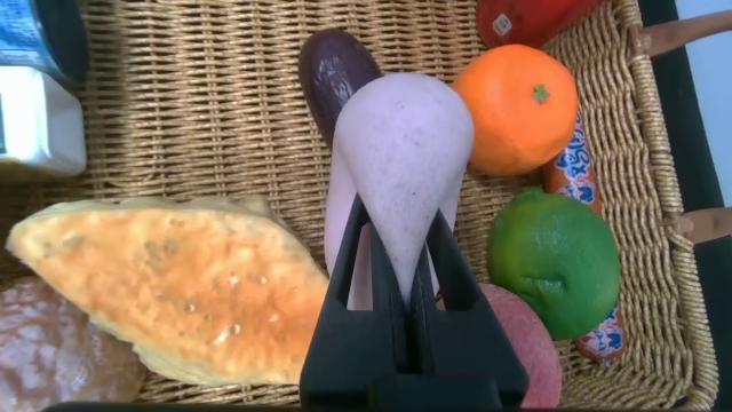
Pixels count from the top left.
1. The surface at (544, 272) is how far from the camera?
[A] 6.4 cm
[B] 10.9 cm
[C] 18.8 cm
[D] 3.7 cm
C
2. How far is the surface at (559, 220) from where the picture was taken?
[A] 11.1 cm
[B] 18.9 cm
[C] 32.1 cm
B
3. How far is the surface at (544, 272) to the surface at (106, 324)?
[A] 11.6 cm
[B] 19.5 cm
B
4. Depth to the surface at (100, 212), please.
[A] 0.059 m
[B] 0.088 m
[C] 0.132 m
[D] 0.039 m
C
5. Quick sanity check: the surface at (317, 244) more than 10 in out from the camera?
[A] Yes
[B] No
B
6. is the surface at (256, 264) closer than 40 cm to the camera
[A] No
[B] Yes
B
